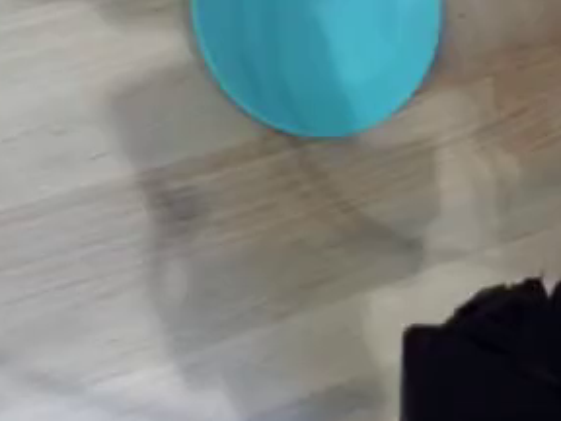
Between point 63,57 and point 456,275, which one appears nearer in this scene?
point 63,57

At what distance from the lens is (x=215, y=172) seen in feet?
1.118

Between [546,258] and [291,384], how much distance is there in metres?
0.157

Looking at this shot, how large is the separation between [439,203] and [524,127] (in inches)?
2.40

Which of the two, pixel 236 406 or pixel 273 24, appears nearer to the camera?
pixel 273 24

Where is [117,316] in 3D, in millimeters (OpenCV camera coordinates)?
(-75, 50, 347)

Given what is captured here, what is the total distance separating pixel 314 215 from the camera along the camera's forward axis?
353mm

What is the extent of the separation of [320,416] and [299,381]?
0.025 m

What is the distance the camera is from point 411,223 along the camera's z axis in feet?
1.189

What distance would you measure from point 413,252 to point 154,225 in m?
0.130

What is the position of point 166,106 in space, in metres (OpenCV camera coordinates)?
(-0.050, -0.046, 0.332)

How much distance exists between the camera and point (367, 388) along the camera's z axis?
37.8 cm

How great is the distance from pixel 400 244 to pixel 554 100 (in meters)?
0.112

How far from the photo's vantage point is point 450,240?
14.51 inches

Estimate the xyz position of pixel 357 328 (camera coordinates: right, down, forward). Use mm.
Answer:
(41, 62, 370)

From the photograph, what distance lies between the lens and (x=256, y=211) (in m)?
0.348

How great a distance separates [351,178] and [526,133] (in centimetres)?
9.8

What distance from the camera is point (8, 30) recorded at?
0.316 metres

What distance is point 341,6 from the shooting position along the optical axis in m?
0.330

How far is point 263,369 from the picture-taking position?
1.199 feet

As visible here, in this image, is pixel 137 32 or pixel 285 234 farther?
pixel 285 234
